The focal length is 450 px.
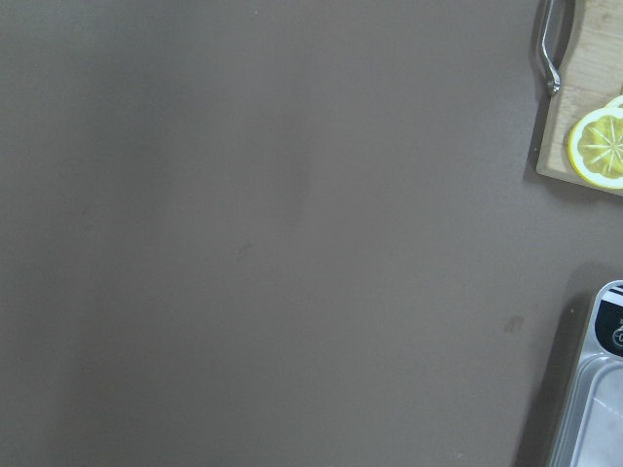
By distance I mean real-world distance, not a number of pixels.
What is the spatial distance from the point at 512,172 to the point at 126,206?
0.945 ft

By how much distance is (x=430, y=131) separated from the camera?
34.0 centimetres

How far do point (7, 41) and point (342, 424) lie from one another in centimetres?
38.5

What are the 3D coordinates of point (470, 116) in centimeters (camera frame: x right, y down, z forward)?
(12.0, -9.1, 34.1)

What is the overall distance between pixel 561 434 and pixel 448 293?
11.5cm

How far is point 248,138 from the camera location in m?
0.340

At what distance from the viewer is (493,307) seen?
32.7 centimetres

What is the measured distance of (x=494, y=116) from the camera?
1.120 ft

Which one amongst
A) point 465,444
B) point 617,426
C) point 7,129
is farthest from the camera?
point 7,129

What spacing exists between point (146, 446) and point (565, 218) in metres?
0.344

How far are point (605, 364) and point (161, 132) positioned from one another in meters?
0.346

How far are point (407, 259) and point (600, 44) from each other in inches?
8.36

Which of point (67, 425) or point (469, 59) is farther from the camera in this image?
point (469, 59)

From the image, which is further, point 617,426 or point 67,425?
point 67,425

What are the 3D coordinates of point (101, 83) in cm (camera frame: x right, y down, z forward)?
(-16.0, -11.7, 34.5)

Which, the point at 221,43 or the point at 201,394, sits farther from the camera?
the point at 221,43

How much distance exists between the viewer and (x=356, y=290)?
0.329 m

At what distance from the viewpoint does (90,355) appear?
0.325 m

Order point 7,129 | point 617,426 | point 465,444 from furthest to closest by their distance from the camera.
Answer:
point 7,129
point 465,444
point 617,426

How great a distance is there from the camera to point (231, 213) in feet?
1.098

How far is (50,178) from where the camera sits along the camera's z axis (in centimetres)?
33.8

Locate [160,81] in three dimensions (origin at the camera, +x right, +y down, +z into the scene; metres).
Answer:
(-0.116, -0.118, 0.345)

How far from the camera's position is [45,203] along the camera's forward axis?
336 millimetres
